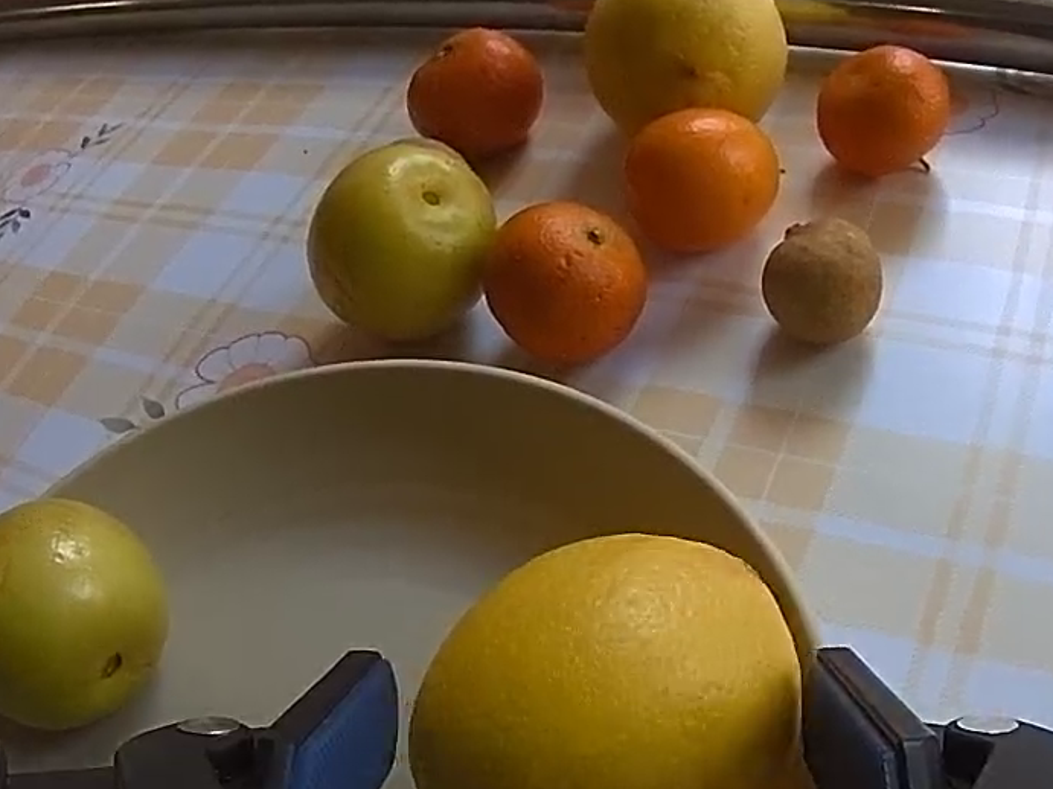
The camera sees the lemon seen at (605, 719) at a depth of 13.4 cm.
From where the picture was taken, the yellow-green round apple seen at (403, 224) is about 25.8 cm away.
The span of the yellow-green round apple seen at (403, 224) from edge to edge is 4.2 cm.
